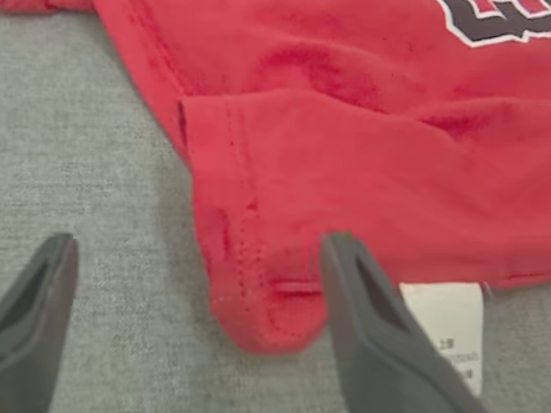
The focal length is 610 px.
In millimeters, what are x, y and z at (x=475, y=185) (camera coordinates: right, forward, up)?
(66, 208, 7)

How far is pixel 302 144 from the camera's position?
7.05 inches

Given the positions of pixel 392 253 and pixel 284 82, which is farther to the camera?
pixel 284 82

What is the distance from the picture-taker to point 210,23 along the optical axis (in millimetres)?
219

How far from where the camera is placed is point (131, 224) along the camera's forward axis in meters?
0.176

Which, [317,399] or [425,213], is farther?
[425,213]

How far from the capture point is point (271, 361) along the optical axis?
0.525 feet

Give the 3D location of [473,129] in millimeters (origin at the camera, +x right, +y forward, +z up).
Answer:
(72, 231, 28)

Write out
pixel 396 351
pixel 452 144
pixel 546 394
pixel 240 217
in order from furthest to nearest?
pixel 452 144 → pixel 546 394 → pixel 240 217 → pixel 396 351

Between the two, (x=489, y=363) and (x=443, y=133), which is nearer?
(x=489, y=363)

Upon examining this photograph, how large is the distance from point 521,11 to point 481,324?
17.7 centimetres

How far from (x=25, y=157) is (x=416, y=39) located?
16.2cm

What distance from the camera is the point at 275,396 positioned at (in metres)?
0.154

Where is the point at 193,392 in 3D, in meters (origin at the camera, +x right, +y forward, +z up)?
(-0.021, 0.149, -0.047)

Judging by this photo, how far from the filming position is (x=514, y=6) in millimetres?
291

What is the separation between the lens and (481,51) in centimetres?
26.4

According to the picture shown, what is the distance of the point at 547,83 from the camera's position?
0.909 ft

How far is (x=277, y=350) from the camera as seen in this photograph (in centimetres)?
15.3

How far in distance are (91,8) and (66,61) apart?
0.121 feet

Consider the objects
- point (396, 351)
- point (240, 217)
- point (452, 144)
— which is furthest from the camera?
point (452, 144)

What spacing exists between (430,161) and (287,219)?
0.216 ft

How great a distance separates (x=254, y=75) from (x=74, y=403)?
0.123m

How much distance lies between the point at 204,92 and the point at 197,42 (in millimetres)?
20
